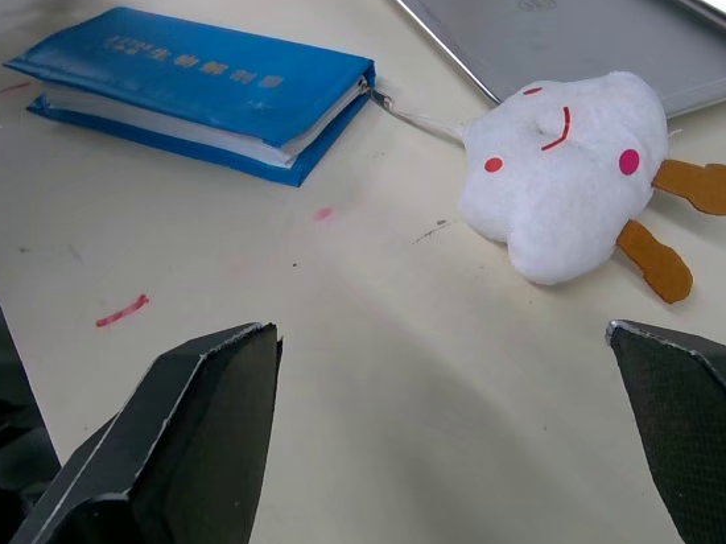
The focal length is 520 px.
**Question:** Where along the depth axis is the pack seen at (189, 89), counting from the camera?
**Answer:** about 0.248 metres

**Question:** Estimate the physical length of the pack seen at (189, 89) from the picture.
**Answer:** about 0.179 metres

